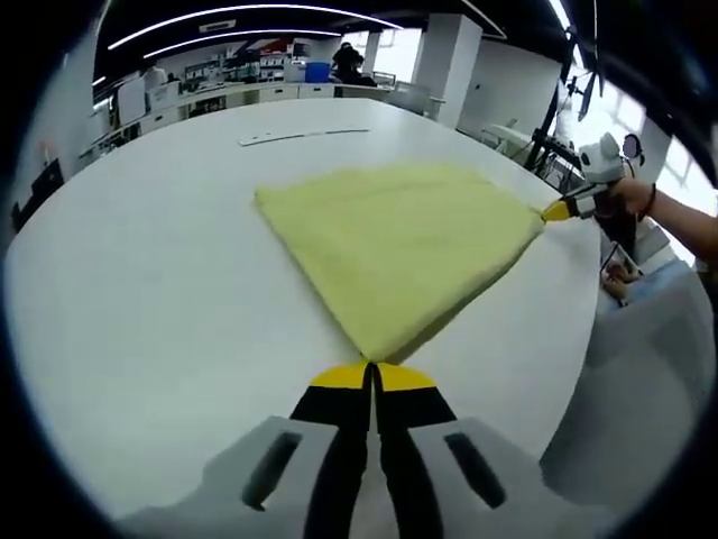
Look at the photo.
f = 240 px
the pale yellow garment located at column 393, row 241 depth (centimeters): 20
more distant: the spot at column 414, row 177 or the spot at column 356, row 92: spot at column 356, row 92
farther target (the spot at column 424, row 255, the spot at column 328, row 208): spot at column 328, row 208
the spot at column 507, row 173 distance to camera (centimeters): 48
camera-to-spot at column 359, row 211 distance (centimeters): 23
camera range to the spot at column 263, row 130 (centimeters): 43
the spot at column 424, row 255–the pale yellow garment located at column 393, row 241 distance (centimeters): 3
